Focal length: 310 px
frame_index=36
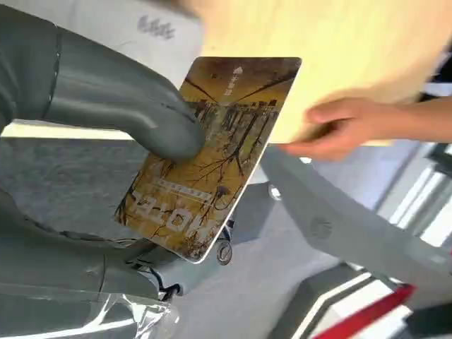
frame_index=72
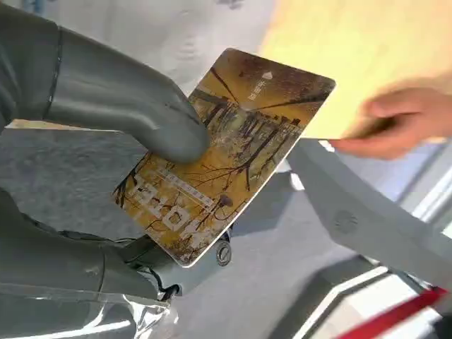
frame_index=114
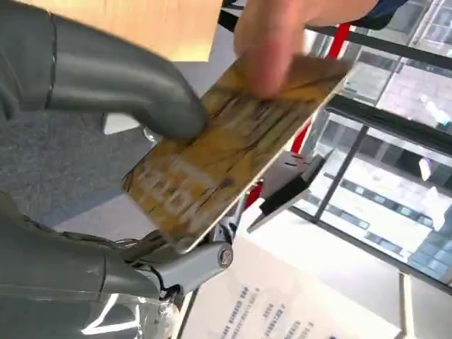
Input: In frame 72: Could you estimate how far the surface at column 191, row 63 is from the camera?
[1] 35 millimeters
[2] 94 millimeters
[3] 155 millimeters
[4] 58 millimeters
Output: [3]
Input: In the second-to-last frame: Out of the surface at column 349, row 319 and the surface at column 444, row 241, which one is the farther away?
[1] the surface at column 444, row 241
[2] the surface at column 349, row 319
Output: [2]
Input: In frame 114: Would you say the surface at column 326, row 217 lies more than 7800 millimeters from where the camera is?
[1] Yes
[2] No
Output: [2]
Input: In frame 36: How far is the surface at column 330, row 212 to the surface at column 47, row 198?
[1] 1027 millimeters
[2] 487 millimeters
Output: [1]
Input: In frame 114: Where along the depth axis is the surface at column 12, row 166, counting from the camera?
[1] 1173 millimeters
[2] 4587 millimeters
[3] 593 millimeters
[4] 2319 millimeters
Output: [1]
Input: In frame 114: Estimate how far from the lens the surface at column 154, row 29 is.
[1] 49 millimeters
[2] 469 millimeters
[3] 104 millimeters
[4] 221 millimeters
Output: [2]
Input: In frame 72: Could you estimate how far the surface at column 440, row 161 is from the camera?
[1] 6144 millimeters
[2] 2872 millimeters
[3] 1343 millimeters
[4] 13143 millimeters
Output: [2]
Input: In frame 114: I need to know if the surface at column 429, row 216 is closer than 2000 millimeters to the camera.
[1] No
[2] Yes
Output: [1]
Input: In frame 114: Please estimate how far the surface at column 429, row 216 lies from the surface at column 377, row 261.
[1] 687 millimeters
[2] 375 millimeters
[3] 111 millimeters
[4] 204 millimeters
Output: [1]
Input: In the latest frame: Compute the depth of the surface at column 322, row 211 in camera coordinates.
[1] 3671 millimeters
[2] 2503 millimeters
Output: [1]
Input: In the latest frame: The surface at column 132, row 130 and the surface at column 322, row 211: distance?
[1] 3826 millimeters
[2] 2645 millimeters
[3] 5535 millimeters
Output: [2]
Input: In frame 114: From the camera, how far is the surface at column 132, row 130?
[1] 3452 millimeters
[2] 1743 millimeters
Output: [2]
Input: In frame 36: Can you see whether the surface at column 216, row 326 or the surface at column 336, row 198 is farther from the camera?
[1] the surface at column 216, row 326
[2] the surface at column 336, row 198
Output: [1]
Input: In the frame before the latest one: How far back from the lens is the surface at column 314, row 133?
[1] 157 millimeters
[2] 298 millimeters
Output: [2]
